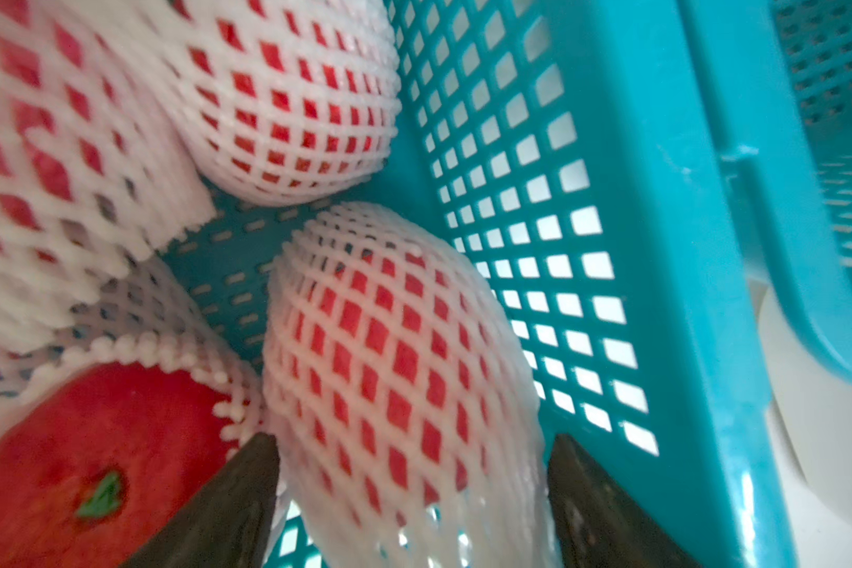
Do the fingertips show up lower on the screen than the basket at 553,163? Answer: yes
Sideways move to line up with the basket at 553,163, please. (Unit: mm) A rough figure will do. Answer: 36 mm to the right
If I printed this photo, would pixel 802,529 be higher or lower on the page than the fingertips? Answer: lower
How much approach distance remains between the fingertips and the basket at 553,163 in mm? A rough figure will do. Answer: approx. 29 mm
